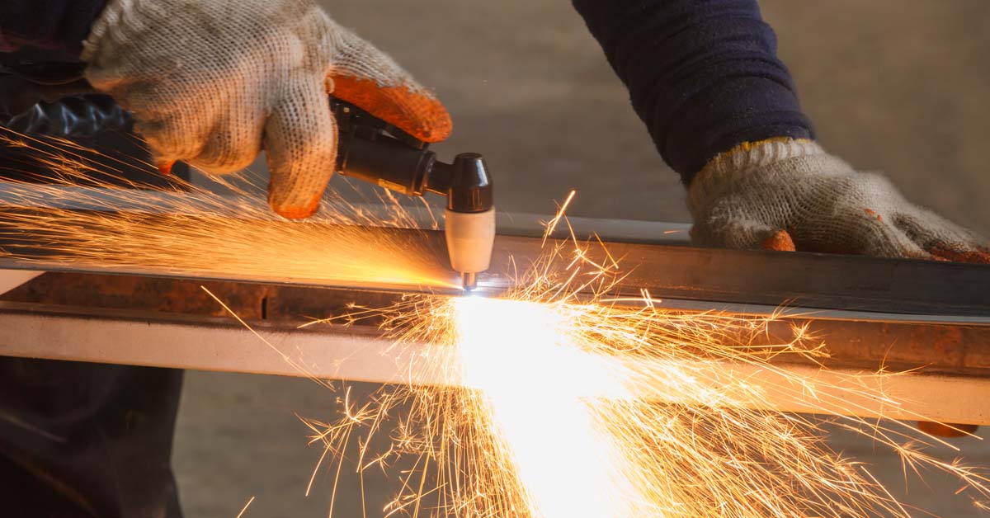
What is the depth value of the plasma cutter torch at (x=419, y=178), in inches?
Roughly 20.5 in
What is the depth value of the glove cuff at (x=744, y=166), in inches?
Roughly 25.3 in
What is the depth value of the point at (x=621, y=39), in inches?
Roughly 27.9 in
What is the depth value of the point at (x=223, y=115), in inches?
Roughly 20.4 in
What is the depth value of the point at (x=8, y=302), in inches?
Roughly 20.7 in
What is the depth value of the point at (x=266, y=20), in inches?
Roughly 20.2 in
